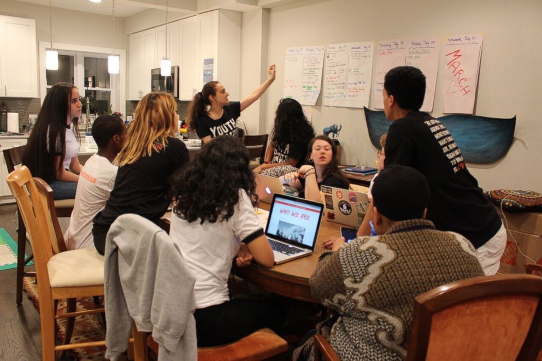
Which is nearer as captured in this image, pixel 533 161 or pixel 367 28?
pixel 533 161

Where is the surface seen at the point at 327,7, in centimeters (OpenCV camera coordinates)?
(59, -181, 485)

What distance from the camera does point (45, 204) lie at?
2305 mm

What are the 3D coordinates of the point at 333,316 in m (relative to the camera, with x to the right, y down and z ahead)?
(0.21, 0.46, 1.58)

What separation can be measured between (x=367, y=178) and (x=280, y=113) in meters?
0.94

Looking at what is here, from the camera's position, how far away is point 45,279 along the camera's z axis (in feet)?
6.83

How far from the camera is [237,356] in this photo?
1.65 meters

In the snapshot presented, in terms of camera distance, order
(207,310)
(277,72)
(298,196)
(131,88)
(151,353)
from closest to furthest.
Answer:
1. (207,310)
2. (151,353)
3. (298,196)
4. (277,72)
5. (131,88)

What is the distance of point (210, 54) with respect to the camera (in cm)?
597

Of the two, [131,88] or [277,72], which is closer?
[277,72]

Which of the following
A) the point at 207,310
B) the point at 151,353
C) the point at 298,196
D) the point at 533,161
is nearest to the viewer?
the point at 207,310

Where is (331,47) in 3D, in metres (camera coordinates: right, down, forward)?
(0.63, -1.38, 4.81)

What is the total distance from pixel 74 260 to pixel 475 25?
10.8ft

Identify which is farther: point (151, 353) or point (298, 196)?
point (298, 196)

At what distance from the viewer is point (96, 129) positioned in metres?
2.65

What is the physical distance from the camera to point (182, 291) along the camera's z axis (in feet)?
4.76

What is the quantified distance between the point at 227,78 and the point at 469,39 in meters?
3.12

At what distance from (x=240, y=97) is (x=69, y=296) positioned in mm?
4279

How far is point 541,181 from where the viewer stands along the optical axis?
10.9 ft

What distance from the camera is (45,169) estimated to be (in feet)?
10.5

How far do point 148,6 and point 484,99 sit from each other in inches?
169

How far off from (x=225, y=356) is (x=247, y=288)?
1.46 m

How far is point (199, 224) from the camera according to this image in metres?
1.75
